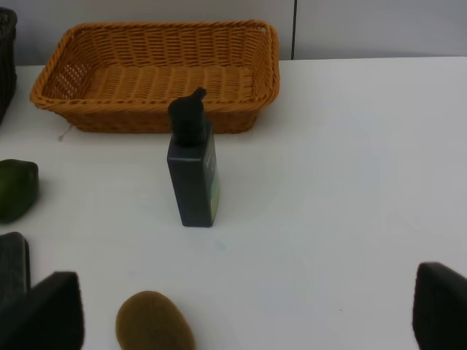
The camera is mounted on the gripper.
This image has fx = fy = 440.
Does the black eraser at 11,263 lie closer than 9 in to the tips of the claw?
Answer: nope
